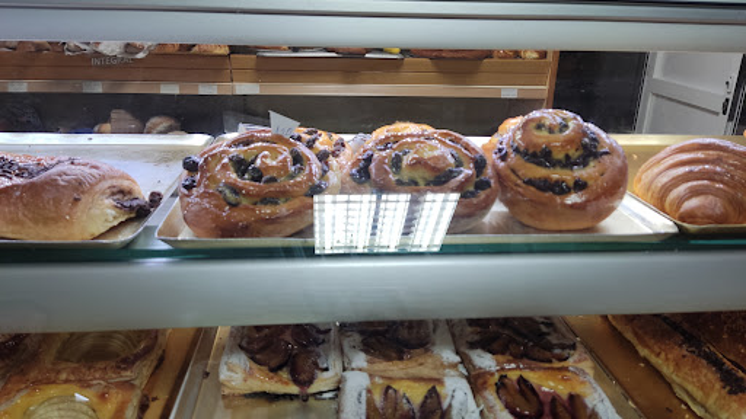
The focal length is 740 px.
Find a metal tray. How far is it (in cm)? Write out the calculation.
Pixel: (484, 233)
Opposite edges: (156, 237), (676, 229)
Apparent size = √((676 - 156)² + (237 - 229)²) = 520 px
Actual size ≈ 39.7 cm
Depth = focal length · actual size / apparent size = 740 · 39.7 / 520 = 56.5 cm
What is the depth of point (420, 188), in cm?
54.9
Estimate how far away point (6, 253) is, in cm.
50.2
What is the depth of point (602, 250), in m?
0.538
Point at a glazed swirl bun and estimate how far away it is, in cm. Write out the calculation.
Pixel: (254, 186)
Opposite edges: (179, 200), (338, 172)
Apparent size = √((338 - 179)² + (200 - 172)²) = 161 px
Actual size ≈ 11.7 cm
Depth = focal length · actual size / apparent size = 740 · 11.7 / 161 = 53.8 cm
